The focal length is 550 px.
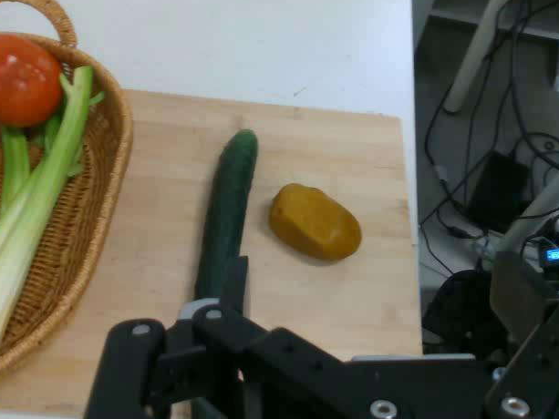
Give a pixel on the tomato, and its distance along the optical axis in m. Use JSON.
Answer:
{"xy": [20, 77], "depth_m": 0.513}

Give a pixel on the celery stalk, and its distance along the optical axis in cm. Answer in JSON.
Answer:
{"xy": [34, 209], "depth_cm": 47.7}

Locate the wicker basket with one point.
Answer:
(96,209)

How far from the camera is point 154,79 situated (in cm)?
65.4

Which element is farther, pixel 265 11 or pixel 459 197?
pixel 459 197

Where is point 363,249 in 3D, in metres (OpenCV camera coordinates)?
(0.084, 0.040, 0.555)

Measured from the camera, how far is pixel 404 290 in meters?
0.536

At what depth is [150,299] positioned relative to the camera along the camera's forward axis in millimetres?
502

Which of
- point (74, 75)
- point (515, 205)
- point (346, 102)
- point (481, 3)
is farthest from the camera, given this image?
point (481, 3)

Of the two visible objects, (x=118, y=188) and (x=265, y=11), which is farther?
(x=265, y=11)

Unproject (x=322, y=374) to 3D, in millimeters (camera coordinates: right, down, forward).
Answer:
(8, 31, 105)

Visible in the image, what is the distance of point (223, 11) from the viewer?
0.734 meters

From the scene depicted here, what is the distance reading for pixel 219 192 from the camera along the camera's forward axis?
53.3cm

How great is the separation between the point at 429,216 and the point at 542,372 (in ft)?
5.006

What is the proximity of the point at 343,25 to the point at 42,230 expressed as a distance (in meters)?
0.475

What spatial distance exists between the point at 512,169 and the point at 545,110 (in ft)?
1.112

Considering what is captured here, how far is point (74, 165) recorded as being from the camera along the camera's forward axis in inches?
21.05

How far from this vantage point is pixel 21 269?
455 millimetres

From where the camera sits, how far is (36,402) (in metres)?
0.447

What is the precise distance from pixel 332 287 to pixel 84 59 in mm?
331
